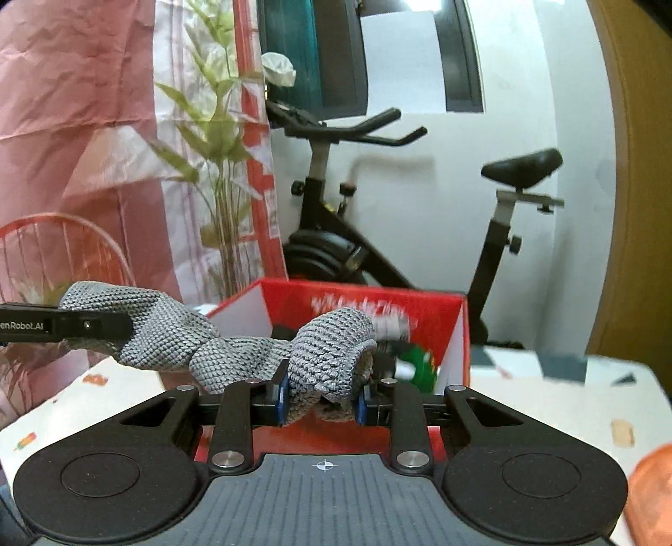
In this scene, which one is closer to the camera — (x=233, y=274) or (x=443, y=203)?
(x=233, y=274)

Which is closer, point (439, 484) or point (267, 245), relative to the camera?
point (439, 484)

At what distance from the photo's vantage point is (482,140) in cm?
90.1

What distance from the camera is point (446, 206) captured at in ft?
3.43

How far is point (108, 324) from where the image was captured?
0.15 m

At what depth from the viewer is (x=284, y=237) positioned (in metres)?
1.11

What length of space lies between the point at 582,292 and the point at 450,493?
841mm

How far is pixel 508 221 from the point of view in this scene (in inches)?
28.86

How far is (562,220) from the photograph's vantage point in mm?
790

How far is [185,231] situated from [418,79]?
1.07 metres

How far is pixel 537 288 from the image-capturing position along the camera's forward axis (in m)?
0.99

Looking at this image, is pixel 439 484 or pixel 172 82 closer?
pixel 439 484

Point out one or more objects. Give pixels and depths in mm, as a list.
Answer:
- pink curtain (84, 126): 375 mm
- leafy houseplant (219, 139): 677 mm
- exercise bike (323, 218): 987 mm

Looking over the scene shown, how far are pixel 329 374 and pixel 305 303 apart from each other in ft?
1.10

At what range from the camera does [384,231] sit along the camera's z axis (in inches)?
46.81

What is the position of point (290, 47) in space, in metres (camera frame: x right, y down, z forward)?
(-0.164, -1.230, 1.214)

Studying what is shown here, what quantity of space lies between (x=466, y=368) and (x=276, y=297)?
305 mm

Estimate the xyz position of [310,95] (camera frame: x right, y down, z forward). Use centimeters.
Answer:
(-6.4, -94.3, 129.0)
